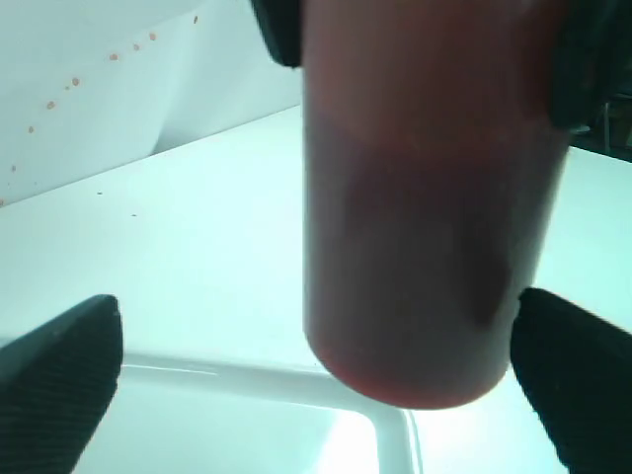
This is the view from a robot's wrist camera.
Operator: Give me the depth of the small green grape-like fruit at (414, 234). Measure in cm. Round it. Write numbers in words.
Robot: not found
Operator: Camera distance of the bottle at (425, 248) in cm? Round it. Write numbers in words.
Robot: nine centimetres
